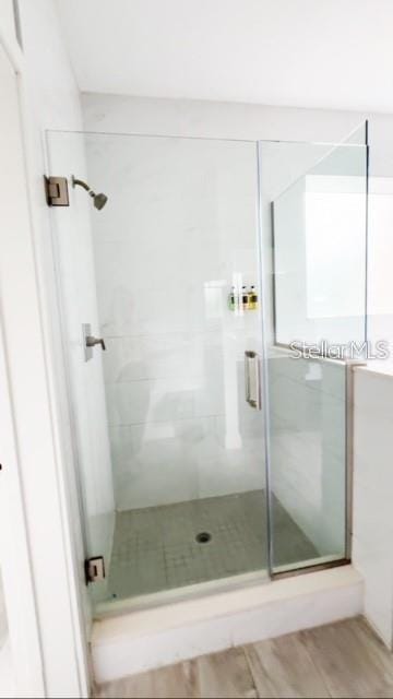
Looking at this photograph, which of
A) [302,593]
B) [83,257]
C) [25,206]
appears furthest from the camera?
[83,257]

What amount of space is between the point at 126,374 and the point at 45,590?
1.17 meters

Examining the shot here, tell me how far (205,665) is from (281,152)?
8.26 ft

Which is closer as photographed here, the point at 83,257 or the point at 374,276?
the point at 83,257

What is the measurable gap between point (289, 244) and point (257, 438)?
126 centimetres

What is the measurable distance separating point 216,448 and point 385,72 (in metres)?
2.34

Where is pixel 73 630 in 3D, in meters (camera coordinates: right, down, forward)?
(-0.38, 0.88, 1.02)

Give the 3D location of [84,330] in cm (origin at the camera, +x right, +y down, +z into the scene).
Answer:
(-52, -9, 151)

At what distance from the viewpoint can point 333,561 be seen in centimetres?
148

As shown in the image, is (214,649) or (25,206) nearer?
(25,206)

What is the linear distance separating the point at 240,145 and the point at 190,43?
54cm

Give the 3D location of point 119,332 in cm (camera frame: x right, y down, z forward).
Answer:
(-46, -10, 196)

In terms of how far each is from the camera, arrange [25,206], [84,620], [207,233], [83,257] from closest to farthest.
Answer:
[25,206] → [84,620] → [83,257] → [207,233]

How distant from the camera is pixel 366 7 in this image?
1361mm

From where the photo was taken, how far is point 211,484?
84.8 inches

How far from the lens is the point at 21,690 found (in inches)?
39.8

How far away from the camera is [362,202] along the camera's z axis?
1767 millimetres

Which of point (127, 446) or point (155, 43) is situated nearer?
point (155, 43)

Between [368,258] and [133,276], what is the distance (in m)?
1.46

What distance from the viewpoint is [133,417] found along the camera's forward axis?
6.64 ft

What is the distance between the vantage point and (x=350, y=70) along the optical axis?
174cm

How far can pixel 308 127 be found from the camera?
2090mm

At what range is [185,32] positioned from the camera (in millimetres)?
1453
